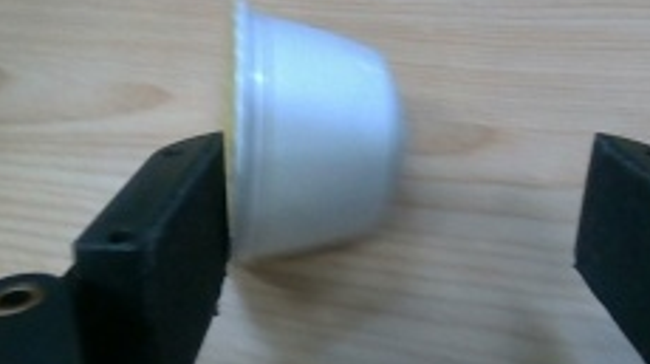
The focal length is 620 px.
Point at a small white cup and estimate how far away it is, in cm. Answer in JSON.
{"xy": [312, 153], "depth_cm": 11.2}
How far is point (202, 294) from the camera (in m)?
0.084
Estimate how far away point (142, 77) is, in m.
0.168
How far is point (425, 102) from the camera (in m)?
0.153
